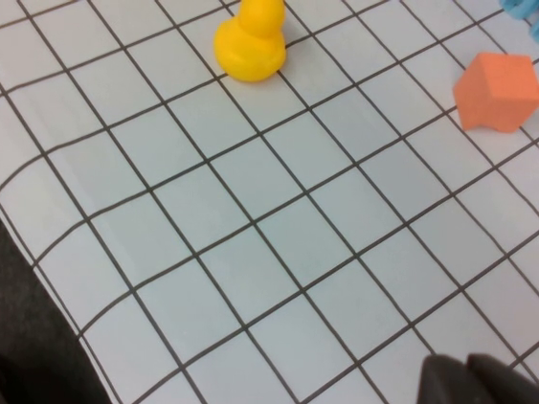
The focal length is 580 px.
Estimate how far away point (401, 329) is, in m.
0.317
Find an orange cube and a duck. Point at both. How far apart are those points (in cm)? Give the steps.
Orange cube: at (498, 91), depth ≈ 35.3 cm
Duck: at (252, 39), depth ≈ 35.6 cm
Offset across the image ≈ 15.2 cm
Depth offset = 35.6 - 35.3 = 0.3 cm
Straight-line distance = sqrt(offset across the image^2 + depth offset^2) = sqrt(15.2^2 + 0.3^2) = 15.2 cm
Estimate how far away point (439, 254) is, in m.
0.339
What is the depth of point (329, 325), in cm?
31.2
